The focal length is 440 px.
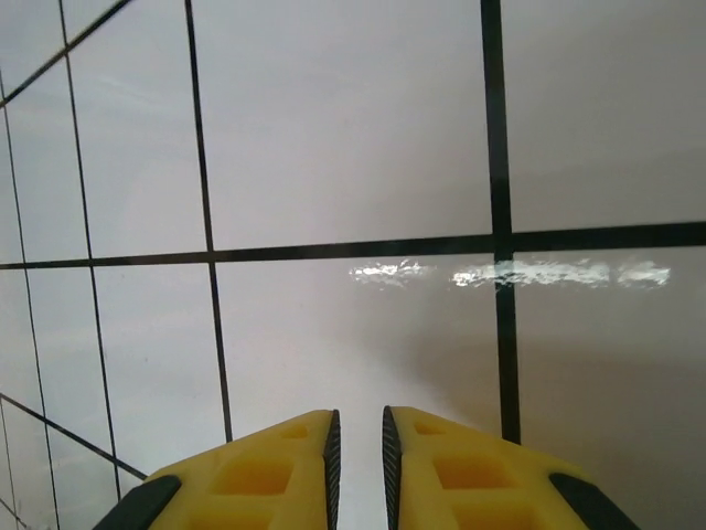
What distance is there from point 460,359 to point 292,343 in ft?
0.172

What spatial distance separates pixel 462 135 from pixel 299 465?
70 millimetres

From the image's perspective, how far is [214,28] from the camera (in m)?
0.135

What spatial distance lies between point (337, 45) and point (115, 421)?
0.661ft

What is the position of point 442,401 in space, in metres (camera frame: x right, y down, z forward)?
(0.021, 0.030, 0.100)

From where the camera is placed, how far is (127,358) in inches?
7.74

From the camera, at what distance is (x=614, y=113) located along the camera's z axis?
74 millimetres

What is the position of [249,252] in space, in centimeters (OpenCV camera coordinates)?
(-3.2, -0.5, 13.6)

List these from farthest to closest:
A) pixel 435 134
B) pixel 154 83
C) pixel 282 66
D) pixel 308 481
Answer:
pixel 154 83 → pixel 282 66 → pixel 435 134 → pixel 308 481

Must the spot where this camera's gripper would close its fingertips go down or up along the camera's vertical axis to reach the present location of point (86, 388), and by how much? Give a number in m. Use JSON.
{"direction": "down", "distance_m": 0.029}

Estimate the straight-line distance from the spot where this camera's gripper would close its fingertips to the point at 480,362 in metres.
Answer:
0.029

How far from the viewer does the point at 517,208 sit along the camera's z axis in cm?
8.5

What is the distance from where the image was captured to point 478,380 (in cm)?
9.4

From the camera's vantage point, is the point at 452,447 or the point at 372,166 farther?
the point at 372,166

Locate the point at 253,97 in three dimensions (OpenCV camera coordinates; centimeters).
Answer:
(-2.9, -5.1, 12.8)

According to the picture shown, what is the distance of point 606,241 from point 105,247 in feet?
0.654

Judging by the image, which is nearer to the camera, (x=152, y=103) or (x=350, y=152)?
(x=350, y=152)

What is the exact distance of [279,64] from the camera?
0.120m

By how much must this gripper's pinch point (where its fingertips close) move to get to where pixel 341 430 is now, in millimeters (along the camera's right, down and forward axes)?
(-5, 10, 27)

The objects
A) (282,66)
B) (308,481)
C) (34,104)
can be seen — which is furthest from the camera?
(34,104)

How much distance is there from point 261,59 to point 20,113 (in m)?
0.207

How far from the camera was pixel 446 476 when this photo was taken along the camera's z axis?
2.79 inches

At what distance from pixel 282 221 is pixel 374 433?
0.208ft

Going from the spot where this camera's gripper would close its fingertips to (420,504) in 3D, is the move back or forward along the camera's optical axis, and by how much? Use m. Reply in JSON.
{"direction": "back", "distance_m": 0.036}

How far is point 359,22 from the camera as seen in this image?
0.103m

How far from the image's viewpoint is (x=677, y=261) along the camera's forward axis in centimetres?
7.1

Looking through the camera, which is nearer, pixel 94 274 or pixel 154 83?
pixel 154 83
